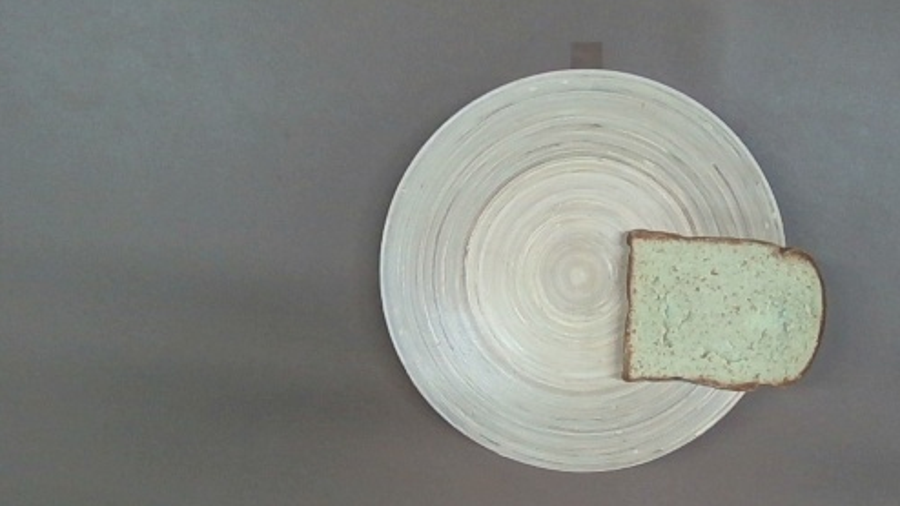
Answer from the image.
Would the bread at <726, 313> make it through a 18 cm-wide passage? Return a boolean.
=> True
Give me the direct distance from the bread at <726, 313> to the plate at <523, 195>. Roughly is fine.
=> 18 cm.
